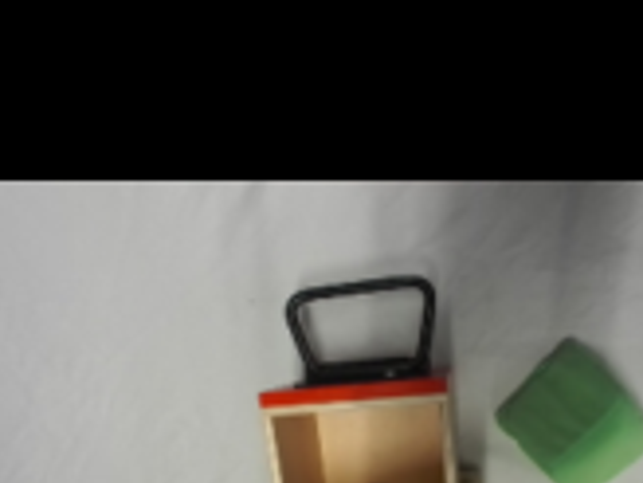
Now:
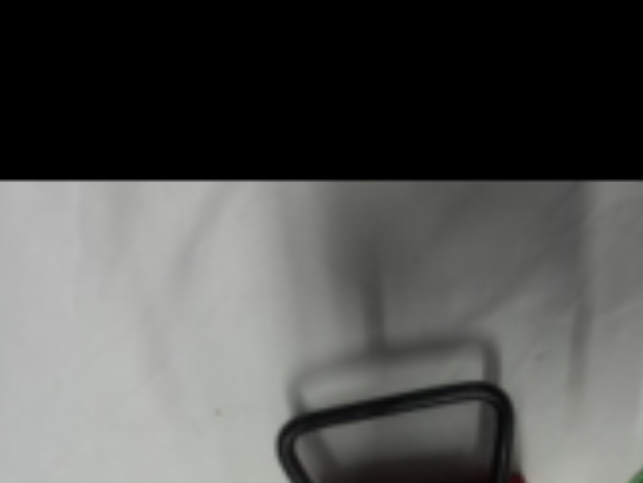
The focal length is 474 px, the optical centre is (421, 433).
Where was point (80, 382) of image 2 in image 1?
[168, 270]
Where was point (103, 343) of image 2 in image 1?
[189, 244]
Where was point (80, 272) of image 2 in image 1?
[184, 197]
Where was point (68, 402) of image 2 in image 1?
[158, 283]
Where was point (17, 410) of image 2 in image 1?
[125, 286]
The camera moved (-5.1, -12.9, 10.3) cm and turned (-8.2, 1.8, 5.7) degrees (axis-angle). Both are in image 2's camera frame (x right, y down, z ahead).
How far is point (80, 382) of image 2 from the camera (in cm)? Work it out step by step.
Match in image 1: (168, 270)
Lens distortion: small
Without the rotation = (168, 270) rotated by (8.2, -1.8, -5.7) degrees = (113, 215)
Shift in y = 215 - 382 = -167 px
Pixels from centre = 215 - 433 = -218 px
Depth = (focal length * move down - pixels from centre * move ahead) / shift = (474 * (-12.9) - (-218) * 10.3) / (-167) = (-6114.6 - (-2245.4)) / (-167) = -3869.2 / (-167) = 23.2 cm
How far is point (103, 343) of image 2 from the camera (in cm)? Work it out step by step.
Match in image 1: (189, 244)
Lens distortion: small
Without the rotation = (189, 244) rotated by (8.2, -1.8, -5.7) degrees = (131, 184)
Shift in y = 184 - 343 = -159 px
Pixels from centre = 184 - 433 = -249 px
Depth = (focal length * move down - pixels from centre * move ahead) / shift = (474 * (-12.9) - (-249) * 10.3) / (-159) = (-6114.6 - (-2564.7)) / (-159) = -3549.9 / (-159) = 22.3 cm
